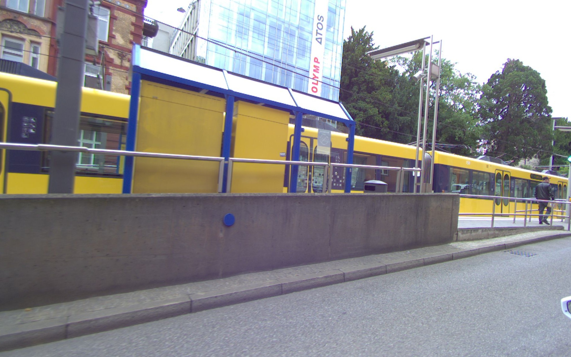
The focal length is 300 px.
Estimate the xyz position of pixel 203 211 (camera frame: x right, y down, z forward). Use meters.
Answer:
(-1.07, 0.41, 3.89)

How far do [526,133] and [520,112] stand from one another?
8875 millimetres

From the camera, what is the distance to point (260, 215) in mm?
4312

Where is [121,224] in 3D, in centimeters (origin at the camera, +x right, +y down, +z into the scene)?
(-187, 50, 339)

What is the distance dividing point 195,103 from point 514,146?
5541cm

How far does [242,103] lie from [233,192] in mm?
1342

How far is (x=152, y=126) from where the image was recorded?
3.87m

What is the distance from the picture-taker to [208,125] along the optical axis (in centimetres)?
424

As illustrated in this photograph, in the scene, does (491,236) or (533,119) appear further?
(533,119)

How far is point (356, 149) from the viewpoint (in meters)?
9.44

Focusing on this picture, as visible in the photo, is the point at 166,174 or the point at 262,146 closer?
the point at 166,174

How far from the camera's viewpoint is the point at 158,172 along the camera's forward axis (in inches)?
156

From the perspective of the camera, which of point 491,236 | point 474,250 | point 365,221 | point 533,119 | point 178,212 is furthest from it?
point 533,119

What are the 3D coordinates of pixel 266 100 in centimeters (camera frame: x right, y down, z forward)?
(-29, -118, 470)

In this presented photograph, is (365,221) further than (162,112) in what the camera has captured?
Yes

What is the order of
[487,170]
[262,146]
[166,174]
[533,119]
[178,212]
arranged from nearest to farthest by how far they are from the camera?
[178,212] → [166,174] → [262,146] → [487,170] → [533,119]

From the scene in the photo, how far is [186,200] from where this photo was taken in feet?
12.4

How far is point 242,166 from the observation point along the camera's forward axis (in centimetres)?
457

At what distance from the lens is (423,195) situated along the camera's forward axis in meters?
6.25

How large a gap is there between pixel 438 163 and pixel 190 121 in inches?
417

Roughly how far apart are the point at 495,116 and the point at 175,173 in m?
64.7

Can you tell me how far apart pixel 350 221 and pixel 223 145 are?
2514mm

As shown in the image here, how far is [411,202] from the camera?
19.8 ft
